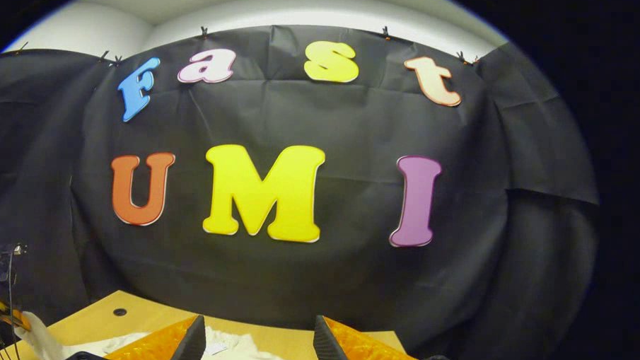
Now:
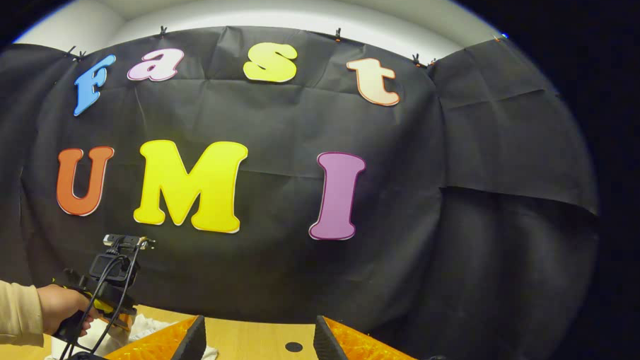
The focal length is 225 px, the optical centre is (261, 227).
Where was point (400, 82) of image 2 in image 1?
[457, 81]
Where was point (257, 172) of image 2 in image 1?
[335, 177]
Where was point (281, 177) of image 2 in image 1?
[360, 183]
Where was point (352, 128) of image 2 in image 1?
[423, 129]
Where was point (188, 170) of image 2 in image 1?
[262, 177]
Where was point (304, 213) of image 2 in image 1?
[384, 219]
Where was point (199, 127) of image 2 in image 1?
[268, 131]
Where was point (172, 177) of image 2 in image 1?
[245, 184]
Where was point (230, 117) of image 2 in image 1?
[298, 119]
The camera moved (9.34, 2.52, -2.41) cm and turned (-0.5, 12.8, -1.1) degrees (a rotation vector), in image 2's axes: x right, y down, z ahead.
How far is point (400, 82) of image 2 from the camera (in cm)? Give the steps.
Same point in image 1: (457, 81)
Lens distortion: too large to triangulate
Estimated depth ≈ 61.7 cm
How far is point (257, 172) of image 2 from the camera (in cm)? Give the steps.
Same point in image 1: (335, 177)
Lens distortion: too large to triangulate
Estimated depth ≈ 68.9 cm
